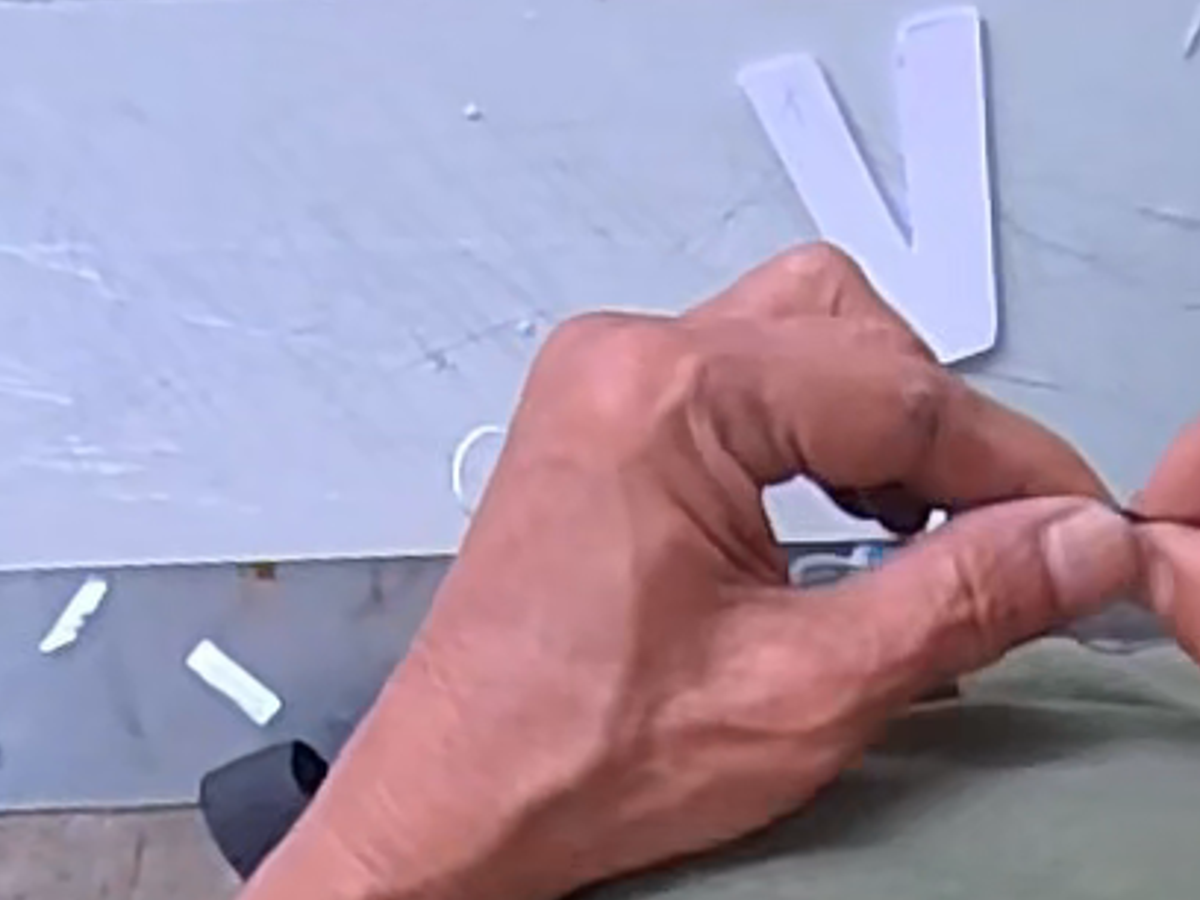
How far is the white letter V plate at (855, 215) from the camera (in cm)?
44.6
